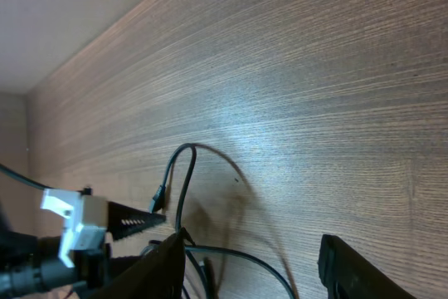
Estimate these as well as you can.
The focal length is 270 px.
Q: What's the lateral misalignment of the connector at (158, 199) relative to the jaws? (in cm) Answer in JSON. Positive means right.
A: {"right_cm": -15.3}
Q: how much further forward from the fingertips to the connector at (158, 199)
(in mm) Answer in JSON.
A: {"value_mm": 272}
